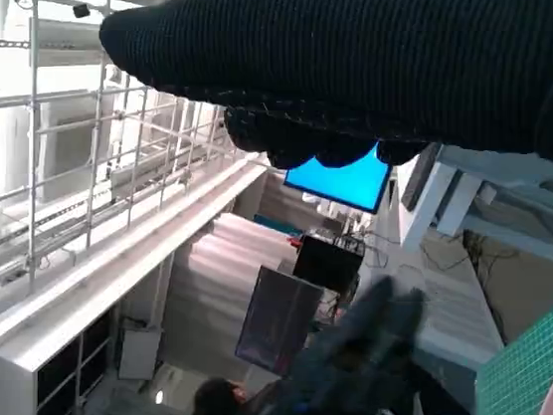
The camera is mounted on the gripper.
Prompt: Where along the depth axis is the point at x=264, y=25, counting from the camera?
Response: Roughly 6.3 centimetres

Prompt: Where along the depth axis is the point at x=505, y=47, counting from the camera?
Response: Roughly 5.3 centimetres

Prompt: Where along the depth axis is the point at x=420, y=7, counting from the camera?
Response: Roughly 5.6 centimetres

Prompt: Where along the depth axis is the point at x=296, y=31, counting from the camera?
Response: Roughly 6.2 centimetres

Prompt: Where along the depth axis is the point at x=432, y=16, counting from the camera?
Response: Roughly 5.6 centimetres

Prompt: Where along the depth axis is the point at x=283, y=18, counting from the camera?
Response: Roughly 6.2 centimetres

